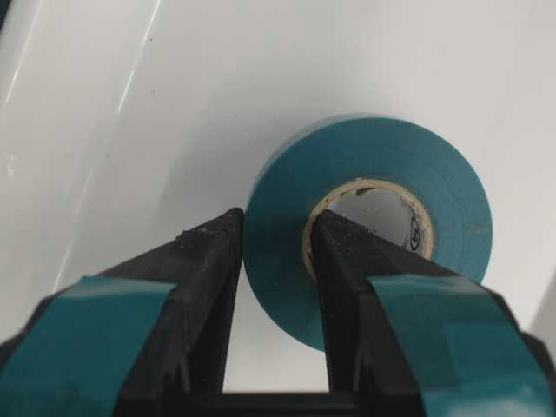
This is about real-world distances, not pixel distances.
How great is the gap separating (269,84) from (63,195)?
79 mm

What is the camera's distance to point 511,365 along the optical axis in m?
0.088

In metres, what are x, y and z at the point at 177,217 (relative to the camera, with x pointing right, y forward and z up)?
(-0.033, 0.194, -0.005)

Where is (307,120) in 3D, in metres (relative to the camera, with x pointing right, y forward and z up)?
(0.013, 0.190, 0.029)

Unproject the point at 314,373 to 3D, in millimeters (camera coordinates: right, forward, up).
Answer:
(16, 197, -60)

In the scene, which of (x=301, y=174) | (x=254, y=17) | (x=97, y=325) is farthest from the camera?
(x=254, y=17)

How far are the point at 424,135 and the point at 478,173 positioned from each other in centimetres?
3.7

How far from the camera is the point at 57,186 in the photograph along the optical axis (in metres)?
0.182

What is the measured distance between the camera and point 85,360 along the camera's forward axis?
0.082 metres

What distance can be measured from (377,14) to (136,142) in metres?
0.093

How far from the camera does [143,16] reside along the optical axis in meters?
0.185

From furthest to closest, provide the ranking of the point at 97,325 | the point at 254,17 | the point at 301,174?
the point at 254,17 → the point at 301,174 → the point at 97,325

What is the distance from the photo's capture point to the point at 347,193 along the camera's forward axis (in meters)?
0.169

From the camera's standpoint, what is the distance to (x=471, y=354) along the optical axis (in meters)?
0.085

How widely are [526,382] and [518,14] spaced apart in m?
0.143

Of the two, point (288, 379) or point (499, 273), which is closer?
point (499, 273)

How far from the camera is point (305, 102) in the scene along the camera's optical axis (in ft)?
0.623

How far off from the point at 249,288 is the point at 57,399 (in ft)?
0.382

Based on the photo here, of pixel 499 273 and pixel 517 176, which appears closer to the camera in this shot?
pixel 499 273

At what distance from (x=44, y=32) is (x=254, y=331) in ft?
0.384

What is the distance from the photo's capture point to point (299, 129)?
0.191m

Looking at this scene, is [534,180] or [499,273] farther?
[534,180]

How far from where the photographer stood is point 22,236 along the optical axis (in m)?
0.175
